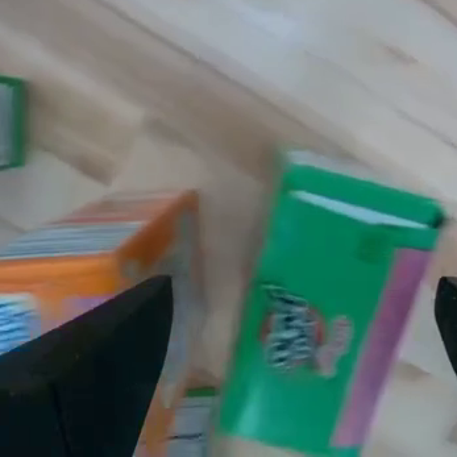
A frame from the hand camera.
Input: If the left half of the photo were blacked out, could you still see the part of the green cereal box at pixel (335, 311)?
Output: Yes.
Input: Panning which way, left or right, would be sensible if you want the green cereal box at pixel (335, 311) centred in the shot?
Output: Right.
